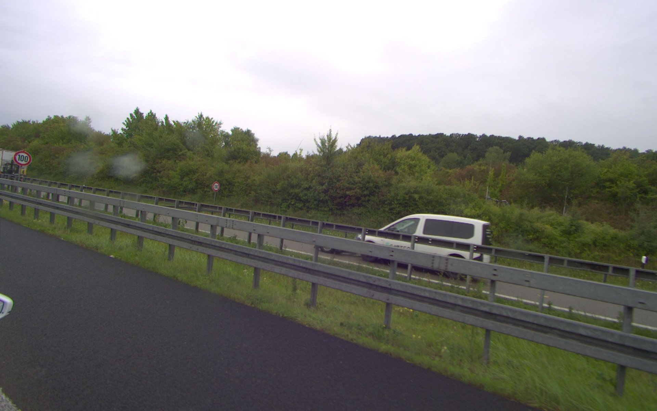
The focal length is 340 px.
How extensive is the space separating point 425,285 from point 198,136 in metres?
38.4

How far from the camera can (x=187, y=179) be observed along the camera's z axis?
34508mm

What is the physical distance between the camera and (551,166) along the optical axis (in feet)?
141

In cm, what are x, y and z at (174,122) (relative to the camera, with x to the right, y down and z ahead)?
(-1826, -1043, 3972)

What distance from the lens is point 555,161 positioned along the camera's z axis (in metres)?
42.2

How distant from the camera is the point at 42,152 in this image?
193 feet

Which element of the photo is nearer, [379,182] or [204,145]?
[379,182]

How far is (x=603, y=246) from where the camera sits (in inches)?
658

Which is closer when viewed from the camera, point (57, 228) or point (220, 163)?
point (57, 228)

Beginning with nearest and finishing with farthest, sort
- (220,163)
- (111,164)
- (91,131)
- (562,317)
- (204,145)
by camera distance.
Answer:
(562,317), (220,163), (204,145), (111,164), (91,131)

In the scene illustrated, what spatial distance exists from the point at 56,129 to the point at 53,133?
255 inches

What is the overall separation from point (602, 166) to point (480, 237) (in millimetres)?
47262

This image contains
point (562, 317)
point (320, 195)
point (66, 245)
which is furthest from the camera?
point (320, 195)

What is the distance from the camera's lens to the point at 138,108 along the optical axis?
50.4 m

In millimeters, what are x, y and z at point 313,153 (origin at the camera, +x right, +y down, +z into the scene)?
(-1352, -4804, 27535)

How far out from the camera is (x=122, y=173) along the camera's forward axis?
41.6 metres

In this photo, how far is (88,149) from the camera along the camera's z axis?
49135 mm

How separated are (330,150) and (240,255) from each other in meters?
21.1

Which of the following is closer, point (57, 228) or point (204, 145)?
point (57, 228)

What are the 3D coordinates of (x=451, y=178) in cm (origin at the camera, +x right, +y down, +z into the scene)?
(2239, -629, 6197)

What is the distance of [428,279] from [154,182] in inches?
1559

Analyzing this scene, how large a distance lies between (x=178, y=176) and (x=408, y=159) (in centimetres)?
2343

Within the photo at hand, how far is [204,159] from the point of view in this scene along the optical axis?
37537mm
